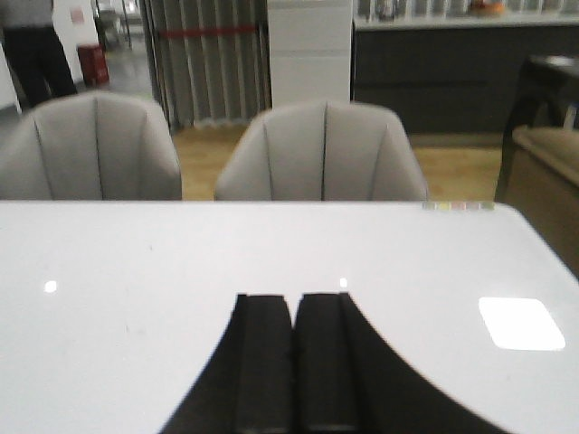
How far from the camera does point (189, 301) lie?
0.646 meters

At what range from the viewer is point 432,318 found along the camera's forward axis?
0.601 metres

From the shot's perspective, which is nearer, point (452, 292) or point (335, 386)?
point (335, 386)

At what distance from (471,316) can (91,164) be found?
101.9 centimetres

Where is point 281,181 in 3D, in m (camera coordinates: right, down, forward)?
(-0.011, -0.060, 1.046)

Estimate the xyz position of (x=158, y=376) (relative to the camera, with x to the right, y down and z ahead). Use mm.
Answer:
(-149, 198, 523)

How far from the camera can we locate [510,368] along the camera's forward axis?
0.522 meters

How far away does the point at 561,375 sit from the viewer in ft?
1.675

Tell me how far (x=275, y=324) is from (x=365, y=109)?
3.232ft

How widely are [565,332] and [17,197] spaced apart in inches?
47.53

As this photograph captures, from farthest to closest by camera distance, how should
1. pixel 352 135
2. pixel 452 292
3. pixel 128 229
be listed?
pixel 352 135 → pixel 128 229 → pixel 452 292

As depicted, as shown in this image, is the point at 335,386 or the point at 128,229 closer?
the point at 335,386

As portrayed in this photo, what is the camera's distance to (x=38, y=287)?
0.685m

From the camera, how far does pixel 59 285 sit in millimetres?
691

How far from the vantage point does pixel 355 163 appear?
1.026 metres

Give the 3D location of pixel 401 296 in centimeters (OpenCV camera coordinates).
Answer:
(16.6, 12.9, 64.4)

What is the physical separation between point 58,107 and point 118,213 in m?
0.468

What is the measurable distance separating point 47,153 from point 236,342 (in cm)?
125.2

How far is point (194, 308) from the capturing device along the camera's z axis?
2.071ft

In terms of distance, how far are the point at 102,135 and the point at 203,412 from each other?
48.65 inches

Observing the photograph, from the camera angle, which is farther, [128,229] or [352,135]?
[352,135]

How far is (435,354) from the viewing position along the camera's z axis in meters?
0.543

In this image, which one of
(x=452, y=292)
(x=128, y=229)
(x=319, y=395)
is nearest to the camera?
(x=319, y=395)
